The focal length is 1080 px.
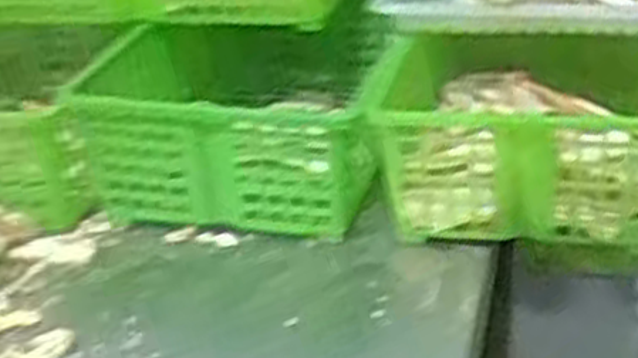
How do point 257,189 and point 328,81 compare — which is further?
point 328,81

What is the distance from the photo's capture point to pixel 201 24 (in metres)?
0.916

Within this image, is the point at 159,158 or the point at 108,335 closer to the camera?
the point at 108,335

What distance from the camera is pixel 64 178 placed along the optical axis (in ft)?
2.809

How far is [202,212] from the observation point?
2.707ft

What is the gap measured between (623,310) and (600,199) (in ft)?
1.524

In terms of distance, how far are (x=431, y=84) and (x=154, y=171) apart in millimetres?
233

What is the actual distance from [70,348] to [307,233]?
0.621 ft

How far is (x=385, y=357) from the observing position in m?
0.662

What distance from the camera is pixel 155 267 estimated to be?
0.771 metres

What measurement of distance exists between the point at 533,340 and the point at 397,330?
19.83 inches

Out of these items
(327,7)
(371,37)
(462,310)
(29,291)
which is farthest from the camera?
(371,37)

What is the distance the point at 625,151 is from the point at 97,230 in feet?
1.296

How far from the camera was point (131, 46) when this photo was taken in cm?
87.2

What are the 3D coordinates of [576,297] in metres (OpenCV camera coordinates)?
(0.273, 0.126, 1.124)

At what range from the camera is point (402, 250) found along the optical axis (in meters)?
0.761

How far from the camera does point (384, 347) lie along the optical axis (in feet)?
2.197

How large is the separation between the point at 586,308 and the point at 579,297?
0.021 metres

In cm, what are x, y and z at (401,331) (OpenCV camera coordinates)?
(5.2, 9.7, 68.2)

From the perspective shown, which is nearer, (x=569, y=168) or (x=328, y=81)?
(x=569, y=168)

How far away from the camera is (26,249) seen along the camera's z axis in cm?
81.6

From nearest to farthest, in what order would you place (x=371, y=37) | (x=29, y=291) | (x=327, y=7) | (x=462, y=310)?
(x=462, y=310), (x=29, y=291), (x=327, y=7), (x=371, y=37)

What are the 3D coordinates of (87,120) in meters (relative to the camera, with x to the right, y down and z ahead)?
(-0.168, -0.042, 0.806)
